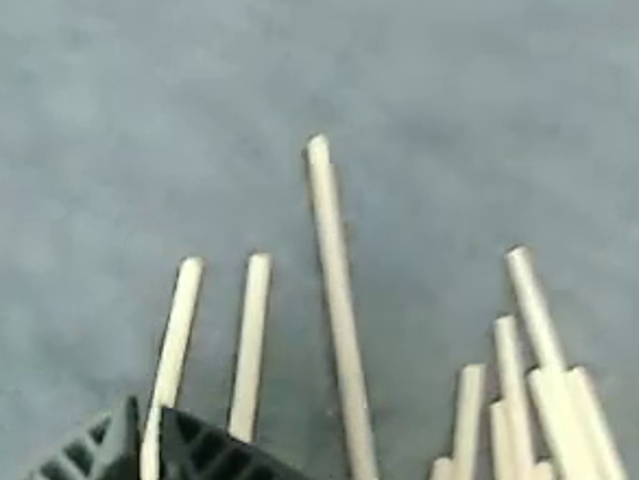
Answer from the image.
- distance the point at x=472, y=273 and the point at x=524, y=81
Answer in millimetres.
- 66 millimetres
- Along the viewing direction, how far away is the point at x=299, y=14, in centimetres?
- 29.1 centimetres
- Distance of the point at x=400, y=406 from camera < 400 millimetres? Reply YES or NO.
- YES
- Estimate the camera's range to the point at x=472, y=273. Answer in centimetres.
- 28.8 centimetres
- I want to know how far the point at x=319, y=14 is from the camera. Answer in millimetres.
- 294 millimetres
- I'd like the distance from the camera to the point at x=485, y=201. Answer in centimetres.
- 29.6 centimetres
